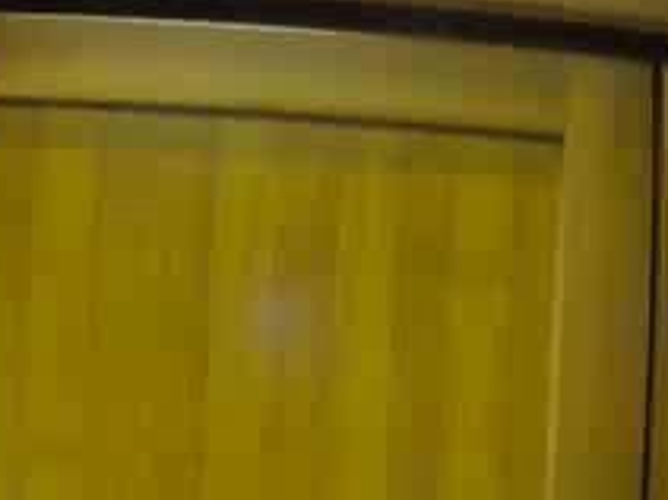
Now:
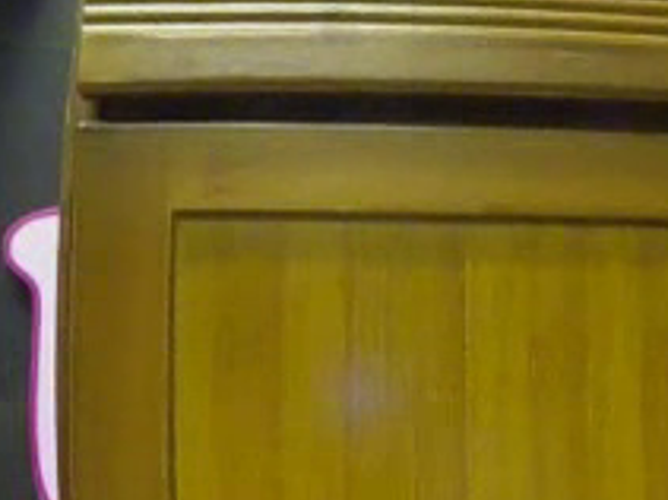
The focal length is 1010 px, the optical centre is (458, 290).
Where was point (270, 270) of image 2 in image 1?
[28, 158]
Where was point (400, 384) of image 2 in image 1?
[146, 277]
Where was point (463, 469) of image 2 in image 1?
[204, 367]
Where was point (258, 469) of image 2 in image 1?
[3, 356]
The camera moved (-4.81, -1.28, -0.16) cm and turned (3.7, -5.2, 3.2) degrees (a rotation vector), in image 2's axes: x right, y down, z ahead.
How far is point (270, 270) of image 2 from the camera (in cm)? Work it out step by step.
In image 1: (28, 158)
Lens distortion: too large to triangulate
Estimated depth ≈ 29.6 cm
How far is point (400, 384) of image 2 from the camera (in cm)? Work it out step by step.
In image 1: (146, 277)
Lens distortion: too large to triangulate
Estimated depth ≈ 29.8 cm
